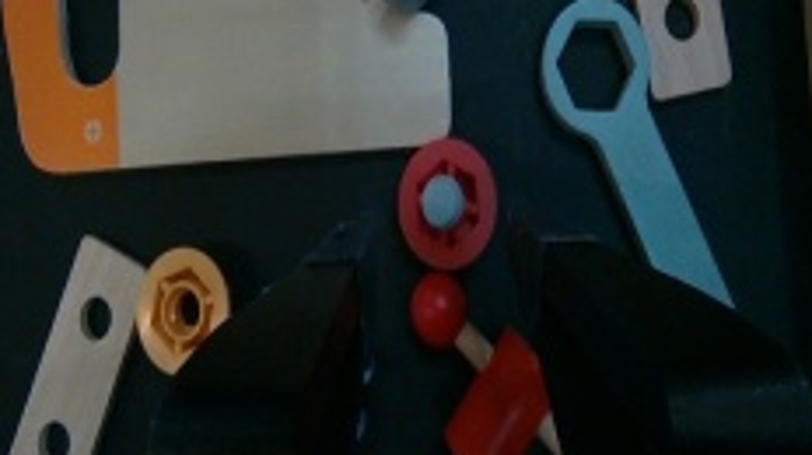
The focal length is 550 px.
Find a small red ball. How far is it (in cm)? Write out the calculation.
Pixel: (435, 309)
Edge pixels: (411, 311), (463, 311)
Apparent size = 463 - 411 = 52 px
Actual size: about 1.7 cm
Depth = focal length * actual size / apparent size = 550 * 1.7 / 52 = 18.0 cm
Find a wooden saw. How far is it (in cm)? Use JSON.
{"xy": [232, 54], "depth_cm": 20.0}
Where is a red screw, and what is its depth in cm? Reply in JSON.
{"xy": [498, 411], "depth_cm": 17.5}
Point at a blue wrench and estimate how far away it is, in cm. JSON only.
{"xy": [621, 92], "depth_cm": 19.3}
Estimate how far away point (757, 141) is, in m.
0.194
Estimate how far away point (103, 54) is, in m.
0.206
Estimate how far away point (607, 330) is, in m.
0.091
